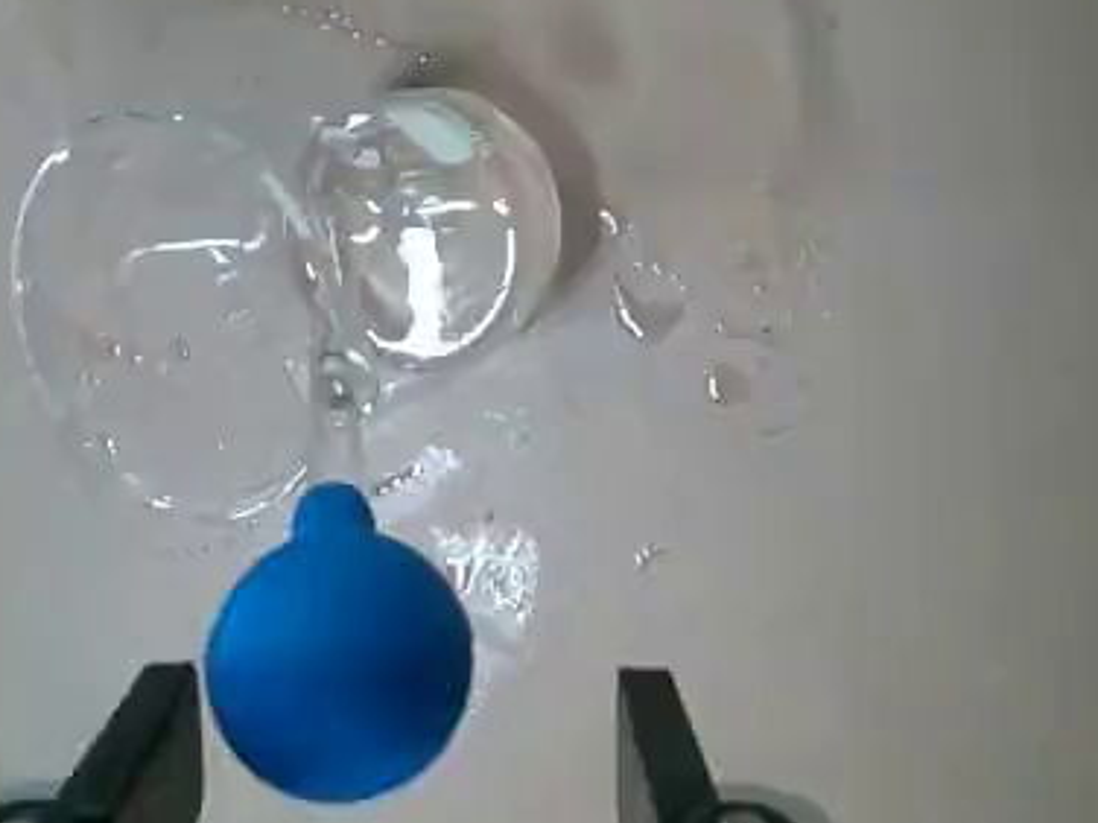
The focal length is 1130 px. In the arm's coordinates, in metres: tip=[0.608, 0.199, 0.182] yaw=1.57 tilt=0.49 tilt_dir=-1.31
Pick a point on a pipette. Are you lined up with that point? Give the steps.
Pipette: pixel (337, 640)
Spot straight below the gripper: (412, 710)
Gap right in the image ≈ 0.001 m
Gap up in the image ≈ 0.021 m
Image right, in the arm's axes = (cos(yaw), sin(yaw)) = (cos(1.57), sin(1.57)) = (0.001, 1.000)
Image up, in the arm's axes = (-sin(yaw), cos(yaw)) = (-1.000, 0.001)
Move = gap right * image right + gap up * image up = 0.001 * (0.001, 1.000) + 0.021 * (-1.000, 0.001) = (-0.021, 0.001) m
Target = tip + move = (0.608, 0.199) + (-0.021, 0.001) = (0.587, 0.200) m
Length of the move = sqrt((-0.021)^2 + 0.001^2) = 0.021 m
Lined up (within 0.02 m)? 0.021 >= 0.02, so no
